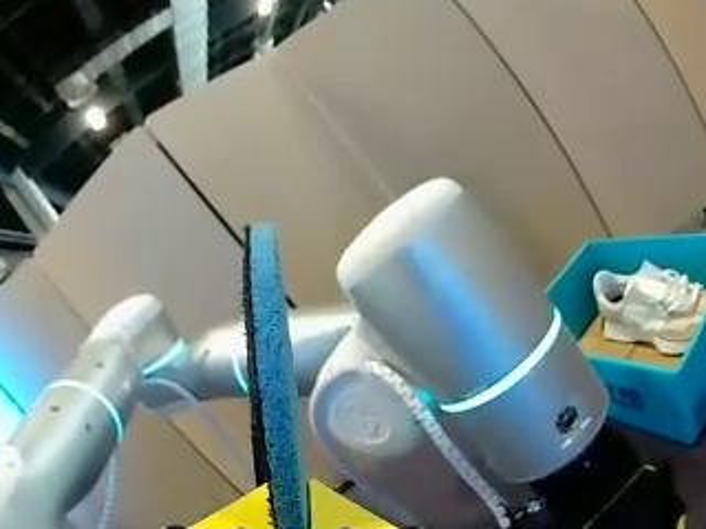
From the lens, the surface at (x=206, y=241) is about 5 ft away.
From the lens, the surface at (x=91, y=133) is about 18 ft away.
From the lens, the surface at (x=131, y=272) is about 5 ft away.
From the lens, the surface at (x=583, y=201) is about 7 ft away.
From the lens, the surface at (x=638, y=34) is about 6 ft away.
